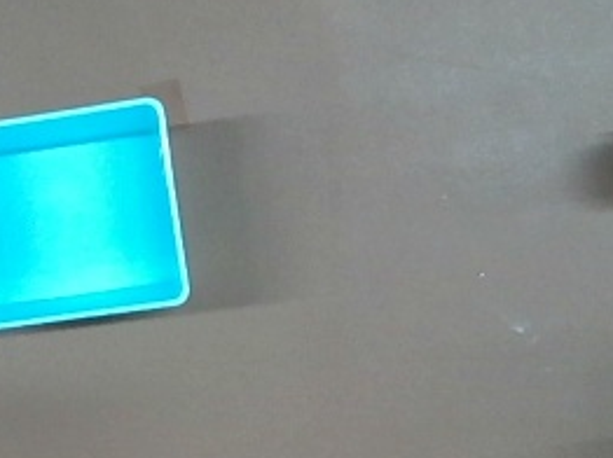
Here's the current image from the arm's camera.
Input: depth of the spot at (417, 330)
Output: 548 mm
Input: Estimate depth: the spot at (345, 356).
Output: 545 mm
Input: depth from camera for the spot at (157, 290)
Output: 509 mm
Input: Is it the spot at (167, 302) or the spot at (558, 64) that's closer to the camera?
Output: the spot at (167, 302)
